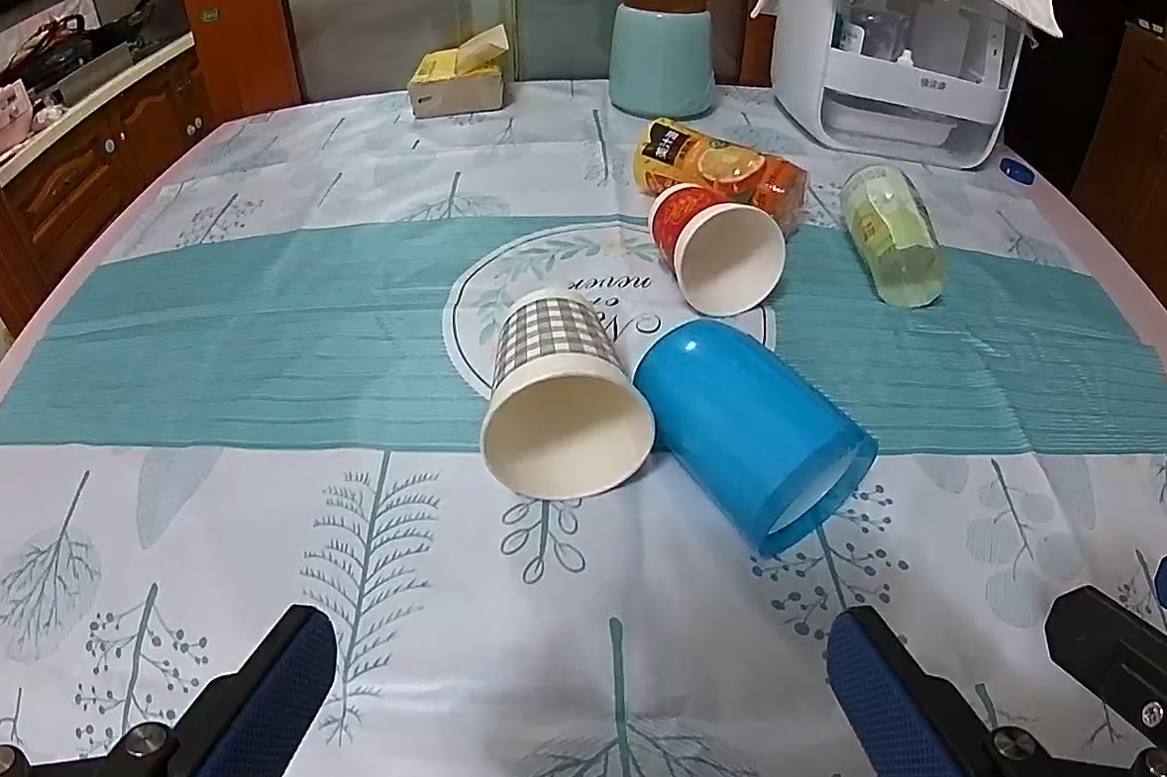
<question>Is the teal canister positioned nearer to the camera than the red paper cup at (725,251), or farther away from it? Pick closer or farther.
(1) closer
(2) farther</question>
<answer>(2)</answer>
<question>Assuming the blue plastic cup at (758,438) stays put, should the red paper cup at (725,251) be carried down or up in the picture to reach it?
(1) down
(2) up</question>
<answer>(1)</answer>
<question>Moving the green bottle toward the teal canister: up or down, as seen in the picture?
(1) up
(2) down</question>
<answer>(1)</answer>
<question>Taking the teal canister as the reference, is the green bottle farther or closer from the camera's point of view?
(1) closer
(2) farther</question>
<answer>(1)</answer>
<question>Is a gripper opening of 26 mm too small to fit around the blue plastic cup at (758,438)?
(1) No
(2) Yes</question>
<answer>(2)</answer>
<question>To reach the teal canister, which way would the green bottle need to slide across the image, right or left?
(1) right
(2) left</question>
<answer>(2)</answer>
